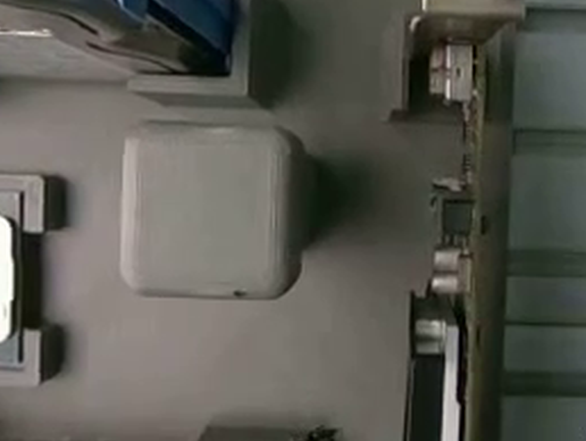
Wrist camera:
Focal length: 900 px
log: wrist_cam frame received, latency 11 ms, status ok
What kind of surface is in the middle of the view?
A plain grey surface
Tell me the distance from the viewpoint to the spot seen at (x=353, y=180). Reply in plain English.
I'd say 287 mm.
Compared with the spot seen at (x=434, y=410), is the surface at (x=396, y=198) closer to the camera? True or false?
False
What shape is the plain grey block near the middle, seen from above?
Square with rounded corners
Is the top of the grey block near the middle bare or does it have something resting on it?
Its top is bare, with nothing resting on it.
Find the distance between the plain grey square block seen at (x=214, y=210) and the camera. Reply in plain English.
Approximately 149 mm.
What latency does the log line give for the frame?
The log line gives a latency of 11 ms.
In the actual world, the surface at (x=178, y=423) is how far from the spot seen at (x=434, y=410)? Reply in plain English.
About 110 mm.
